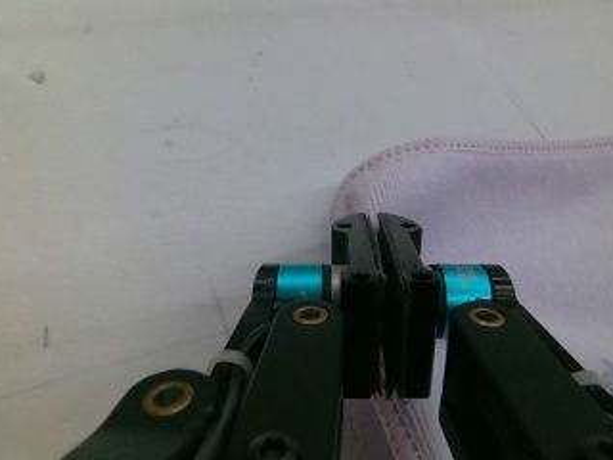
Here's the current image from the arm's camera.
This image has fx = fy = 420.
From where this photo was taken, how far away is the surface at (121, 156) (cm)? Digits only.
14.3
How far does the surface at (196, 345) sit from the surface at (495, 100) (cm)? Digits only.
16.1
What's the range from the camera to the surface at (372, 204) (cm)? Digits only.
12.2
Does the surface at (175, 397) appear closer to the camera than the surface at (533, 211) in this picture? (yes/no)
Yes
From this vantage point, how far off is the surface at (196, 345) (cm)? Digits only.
11.2
